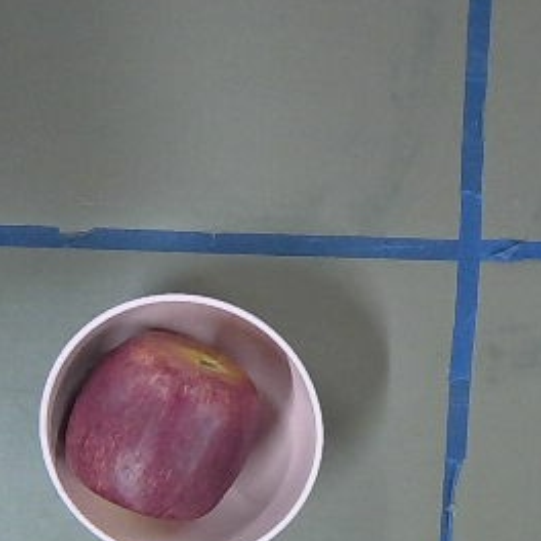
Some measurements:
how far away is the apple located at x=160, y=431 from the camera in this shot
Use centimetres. 39.7 centimetres
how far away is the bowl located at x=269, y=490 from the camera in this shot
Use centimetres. 44.0 centimetres
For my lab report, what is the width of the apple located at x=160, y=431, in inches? 3.0 inches
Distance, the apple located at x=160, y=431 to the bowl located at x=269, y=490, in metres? 0.068 metres
